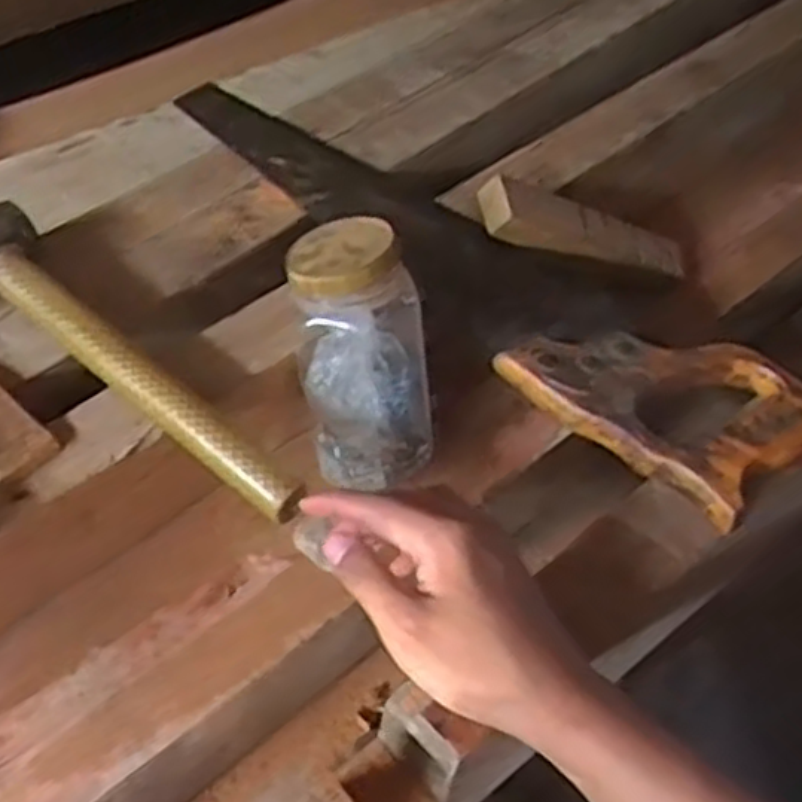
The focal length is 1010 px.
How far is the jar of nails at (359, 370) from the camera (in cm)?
61.1
